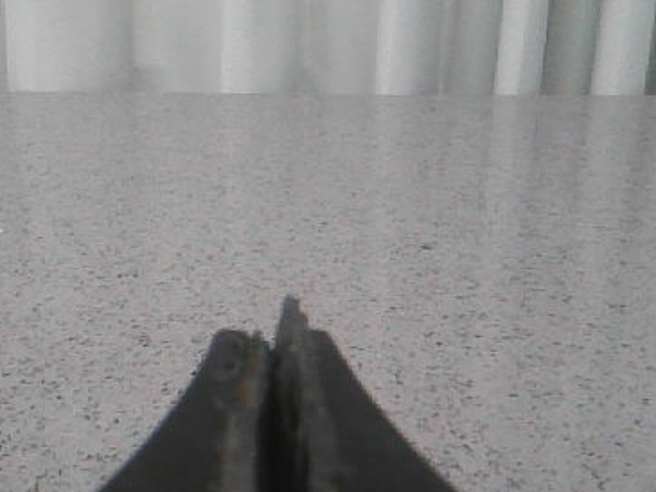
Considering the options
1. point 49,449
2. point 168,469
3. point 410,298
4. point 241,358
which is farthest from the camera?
point 410,298

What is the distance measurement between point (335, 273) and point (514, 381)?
10.5 cm

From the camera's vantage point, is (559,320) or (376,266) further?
(376,266)

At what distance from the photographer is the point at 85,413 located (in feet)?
0.95

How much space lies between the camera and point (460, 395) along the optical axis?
1.014 feet

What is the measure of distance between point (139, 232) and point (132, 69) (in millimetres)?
334

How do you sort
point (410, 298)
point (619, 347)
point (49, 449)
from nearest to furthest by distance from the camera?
1. point (49, 449)
2. point (619, 347)
3. point (410, 298)

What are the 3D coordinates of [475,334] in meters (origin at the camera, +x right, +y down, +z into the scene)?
(0.057, 0.034, 0.349)

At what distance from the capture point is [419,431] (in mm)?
288

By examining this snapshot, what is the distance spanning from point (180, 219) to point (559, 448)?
239 millimetres

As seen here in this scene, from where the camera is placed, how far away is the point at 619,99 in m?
0.74

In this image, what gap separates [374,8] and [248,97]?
13.2 cm

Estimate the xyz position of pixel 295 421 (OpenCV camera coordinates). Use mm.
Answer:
(-3, 18, 93)

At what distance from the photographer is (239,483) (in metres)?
0.07

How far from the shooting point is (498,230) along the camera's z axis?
1.484 feet

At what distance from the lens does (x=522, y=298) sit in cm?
38.0

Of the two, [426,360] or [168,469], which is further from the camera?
[426,360]

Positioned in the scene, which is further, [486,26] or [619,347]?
[486,26]

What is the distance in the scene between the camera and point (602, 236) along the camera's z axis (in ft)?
1.48

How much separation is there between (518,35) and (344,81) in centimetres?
15.1

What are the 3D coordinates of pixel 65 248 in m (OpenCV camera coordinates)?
(-0.125, 0.001, 0.415)

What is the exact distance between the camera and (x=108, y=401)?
0.973ft

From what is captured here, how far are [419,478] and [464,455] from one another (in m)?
0.21
